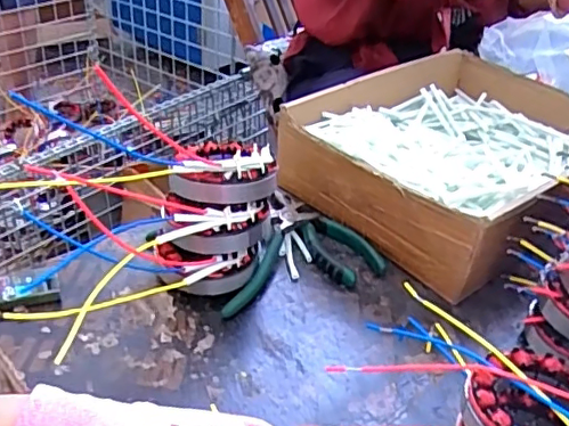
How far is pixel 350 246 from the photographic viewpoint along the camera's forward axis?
1.923 ft

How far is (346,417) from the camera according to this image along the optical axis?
439 millimetres

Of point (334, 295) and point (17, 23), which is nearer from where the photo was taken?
point (334, 295)

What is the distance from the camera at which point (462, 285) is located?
20.96 inches

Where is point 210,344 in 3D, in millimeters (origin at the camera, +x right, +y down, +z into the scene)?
(-56, 100, 483)

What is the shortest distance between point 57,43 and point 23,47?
116 mm

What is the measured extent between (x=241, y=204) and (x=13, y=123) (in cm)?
130.5

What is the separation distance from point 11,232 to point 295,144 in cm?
64.2

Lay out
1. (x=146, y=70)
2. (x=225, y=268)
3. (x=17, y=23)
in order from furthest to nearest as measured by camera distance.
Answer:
(x=146, y=70), (x=17, y=23), (x=225, y=268)

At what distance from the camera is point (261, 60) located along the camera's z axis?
1.16 meters

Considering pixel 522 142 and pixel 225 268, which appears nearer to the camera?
pixel 225 268

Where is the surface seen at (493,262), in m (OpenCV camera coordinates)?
(0.177, 0.042, 0.538)

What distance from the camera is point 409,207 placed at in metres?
0.52

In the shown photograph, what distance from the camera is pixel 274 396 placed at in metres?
0.45

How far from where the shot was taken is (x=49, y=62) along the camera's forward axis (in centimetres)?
176.5

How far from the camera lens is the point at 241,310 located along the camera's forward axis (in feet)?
1.68

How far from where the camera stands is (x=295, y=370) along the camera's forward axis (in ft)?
1.54

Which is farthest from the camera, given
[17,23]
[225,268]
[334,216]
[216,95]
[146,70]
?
[146,70]

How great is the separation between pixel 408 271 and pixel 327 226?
3.48 inches

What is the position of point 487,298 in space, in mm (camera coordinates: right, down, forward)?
(176, 75, 548)

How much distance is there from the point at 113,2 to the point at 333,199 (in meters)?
1.24

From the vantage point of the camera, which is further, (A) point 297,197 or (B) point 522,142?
(B) point 522,142

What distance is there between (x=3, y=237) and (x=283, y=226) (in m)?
0.64
